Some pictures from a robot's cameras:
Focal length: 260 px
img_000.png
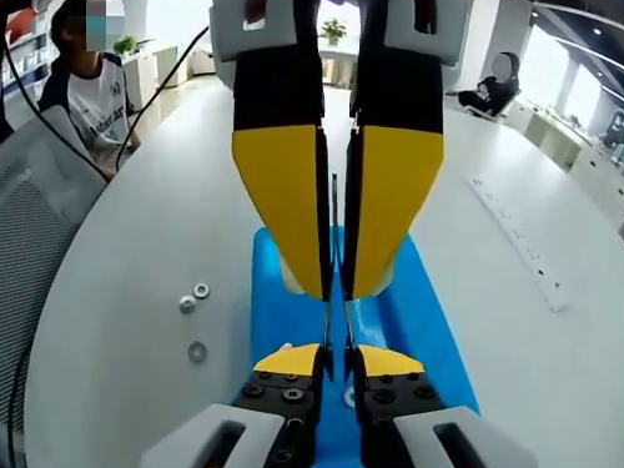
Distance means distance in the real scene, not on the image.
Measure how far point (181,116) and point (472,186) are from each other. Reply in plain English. Straight line: 59.8 centimeters.
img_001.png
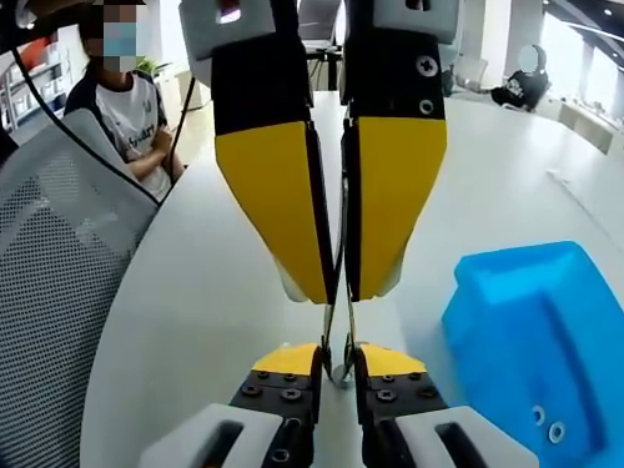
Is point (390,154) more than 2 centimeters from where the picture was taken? yep
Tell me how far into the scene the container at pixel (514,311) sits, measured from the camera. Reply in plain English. Roughly 14.3 centimeters from the viewpoint.
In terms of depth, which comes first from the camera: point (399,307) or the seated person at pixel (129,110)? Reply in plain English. Point (399,307), by the look of it.
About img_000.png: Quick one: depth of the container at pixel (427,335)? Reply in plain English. The depth is 16.0 centimeters.
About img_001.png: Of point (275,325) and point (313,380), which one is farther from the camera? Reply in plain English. Point (275,325), it's more distant.
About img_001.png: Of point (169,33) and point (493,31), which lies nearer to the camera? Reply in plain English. Point (493,31) is closest.
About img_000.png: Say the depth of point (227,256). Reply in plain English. About 24.0 centimeters from the camera.
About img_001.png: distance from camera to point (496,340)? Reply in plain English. Depth: 9.0 centimeters.
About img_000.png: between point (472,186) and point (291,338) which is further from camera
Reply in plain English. Point (472,186) is deeper.
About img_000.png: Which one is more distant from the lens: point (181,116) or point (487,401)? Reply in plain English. Farther: point (181,116)
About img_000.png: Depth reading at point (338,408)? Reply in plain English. I'd estimate 15.0 centimeters.
